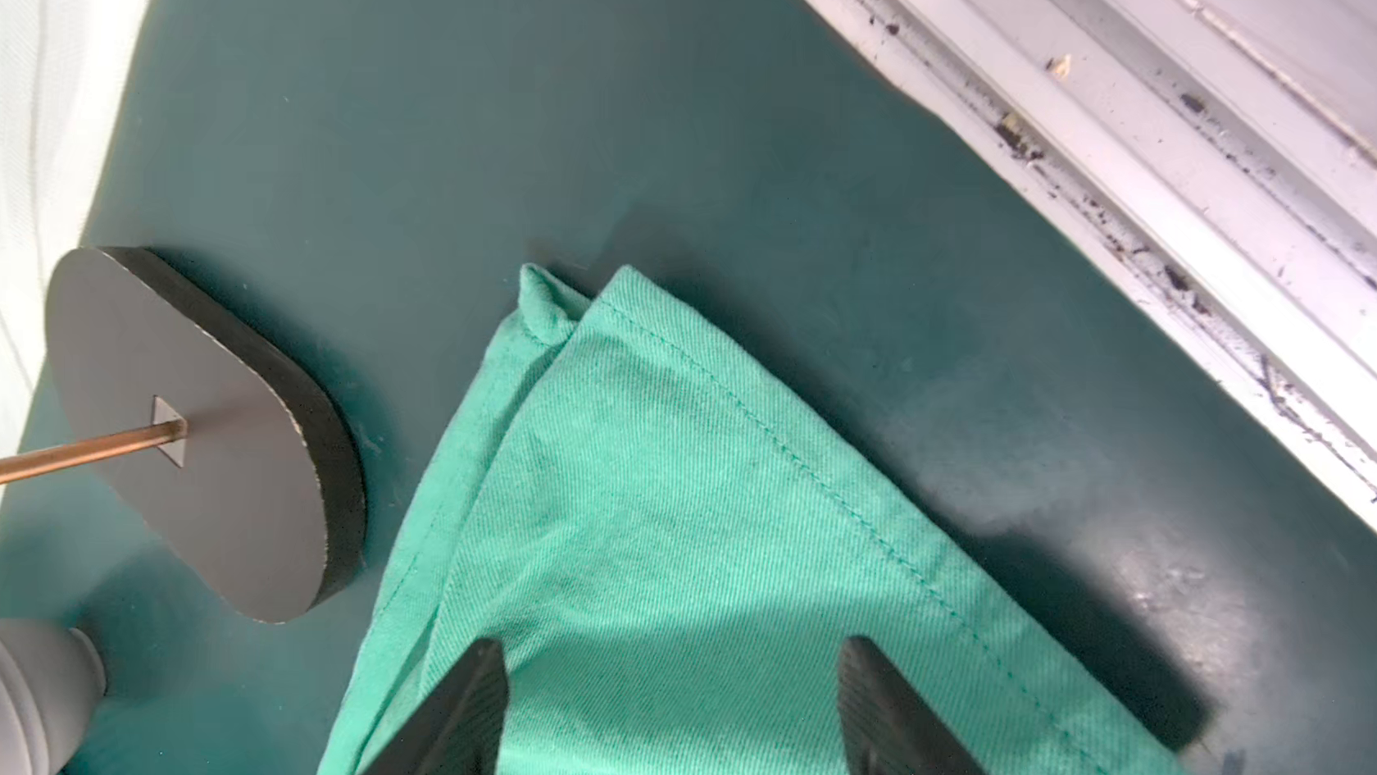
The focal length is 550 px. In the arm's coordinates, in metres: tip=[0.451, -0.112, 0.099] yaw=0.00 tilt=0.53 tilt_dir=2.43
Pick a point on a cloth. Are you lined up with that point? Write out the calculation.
Cloth: at (648, 526)
Going straight down, the gripper lands at: (755, 514)
Gap right in the picture ≈ -0.035 m
Gap up in the picture ≈ -0.011 m
Picture right, in the arm's axes = (cos(yaw), sin(yaw)) = (cos(0.00), sin(0.00)) = (1.000, 0.000)
Picture up, in the arm's axes = (-sin(yaw), cos(yaw)) = (0.000, 1.000)
Move = gap right × picture right + gap up × picture up = -0.035 × (1.000, 0.000) + (-0.011) × (0.000, 1.000) = (-0.035, -0.011) m
New position = tip + move = (0.451, -0.112) + (-0.035, -0.011) = (0.416, -0.123) m
Length of the move = √((-0.035)² + (-0.011)²) = 0.037 m
Lined up (within 0.02 m)? 0.037 ≥ 0.02, so no
